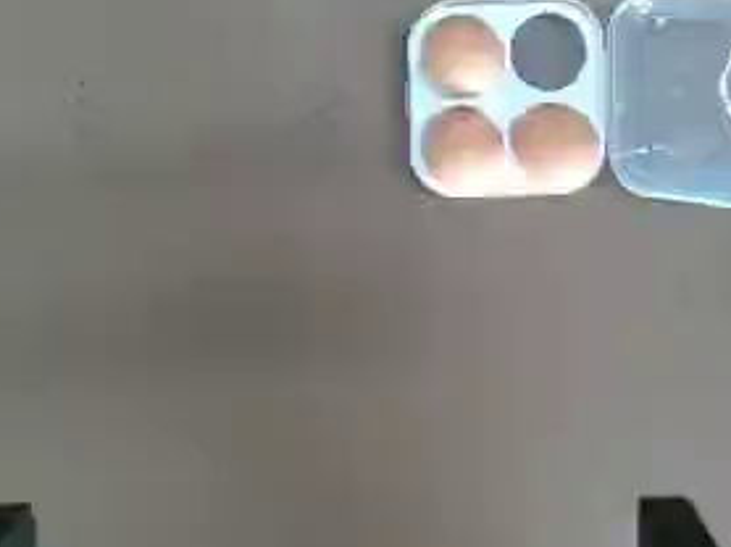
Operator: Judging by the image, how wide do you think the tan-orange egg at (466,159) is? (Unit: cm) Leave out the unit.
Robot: 4.0
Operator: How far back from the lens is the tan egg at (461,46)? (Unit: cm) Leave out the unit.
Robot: 52.7
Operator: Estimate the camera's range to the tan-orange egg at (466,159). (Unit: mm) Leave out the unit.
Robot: 518
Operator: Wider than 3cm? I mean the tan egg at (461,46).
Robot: yes
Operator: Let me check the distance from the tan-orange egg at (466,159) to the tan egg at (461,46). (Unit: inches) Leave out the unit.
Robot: 2.3
